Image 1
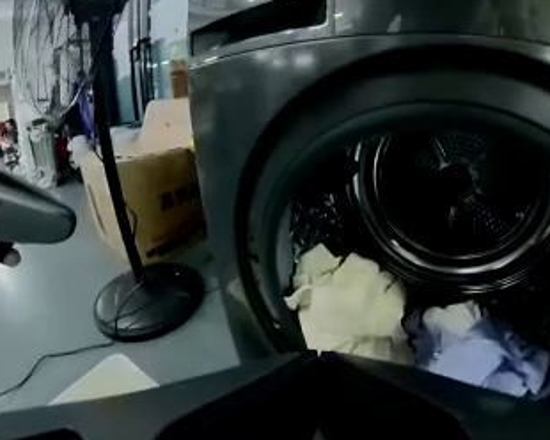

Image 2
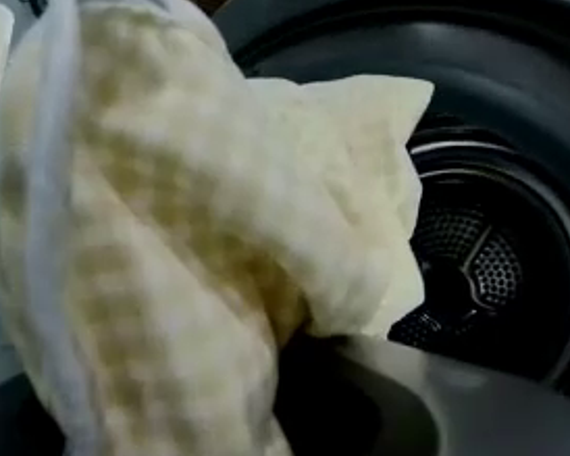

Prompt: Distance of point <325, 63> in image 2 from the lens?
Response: Approx. 16.8 centimetres

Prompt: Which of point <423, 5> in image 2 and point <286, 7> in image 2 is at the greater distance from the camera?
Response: Point <286, 7> in image 2

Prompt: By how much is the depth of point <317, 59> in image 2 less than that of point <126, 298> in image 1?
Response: 73.7 centimetres

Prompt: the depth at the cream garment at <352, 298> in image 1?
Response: Approx. 30.5 centimetres

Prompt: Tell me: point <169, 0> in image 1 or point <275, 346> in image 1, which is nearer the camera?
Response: Point <275, 346> in image 1

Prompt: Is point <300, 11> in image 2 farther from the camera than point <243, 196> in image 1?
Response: No

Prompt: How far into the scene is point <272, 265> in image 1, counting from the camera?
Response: Approx. 33.4 centimetres

